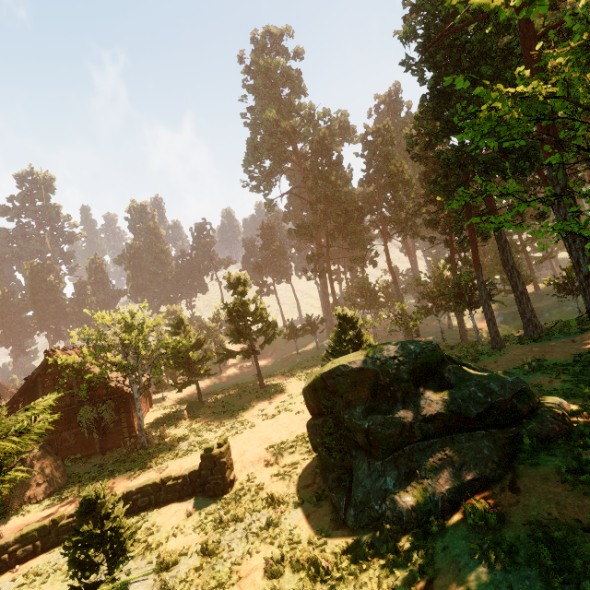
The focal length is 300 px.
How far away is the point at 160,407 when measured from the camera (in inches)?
1254

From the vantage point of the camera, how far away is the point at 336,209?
42531 millimetres

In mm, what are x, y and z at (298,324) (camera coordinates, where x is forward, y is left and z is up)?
(74062, -810, -7291)

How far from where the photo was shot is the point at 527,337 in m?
22.5

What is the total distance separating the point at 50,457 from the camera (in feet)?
57.4

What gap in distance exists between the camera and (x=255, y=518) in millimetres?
10906

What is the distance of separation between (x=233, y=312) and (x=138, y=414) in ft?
33.7

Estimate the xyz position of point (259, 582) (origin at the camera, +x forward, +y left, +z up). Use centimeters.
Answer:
(819, 99, -797)

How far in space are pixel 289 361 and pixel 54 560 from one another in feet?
105

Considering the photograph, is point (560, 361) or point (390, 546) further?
point (560, 361)

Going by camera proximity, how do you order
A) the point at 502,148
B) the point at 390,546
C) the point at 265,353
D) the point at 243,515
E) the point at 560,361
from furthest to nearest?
1. the point at 265,353
2. the point at 502,148
3. the point at 560,361
4. the point at 243,515
5. the point at 390,546

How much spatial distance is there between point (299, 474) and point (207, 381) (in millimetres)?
34718

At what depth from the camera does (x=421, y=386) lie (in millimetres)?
9320

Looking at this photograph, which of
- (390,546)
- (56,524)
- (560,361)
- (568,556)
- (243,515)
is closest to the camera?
(568,556)

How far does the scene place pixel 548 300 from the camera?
39500 millimetres

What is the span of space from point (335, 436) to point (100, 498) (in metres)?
7.10

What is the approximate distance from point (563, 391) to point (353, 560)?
11.6 metres

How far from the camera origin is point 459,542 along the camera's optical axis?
6.54m

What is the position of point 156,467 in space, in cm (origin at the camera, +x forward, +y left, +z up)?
(1744, 820, -1022)

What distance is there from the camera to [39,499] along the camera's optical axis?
16.2 meters

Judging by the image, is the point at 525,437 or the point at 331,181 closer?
the point at 525,437

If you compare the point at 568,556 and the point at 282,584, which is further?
the point at 282,584

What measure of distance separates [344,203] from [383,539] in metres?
38.2
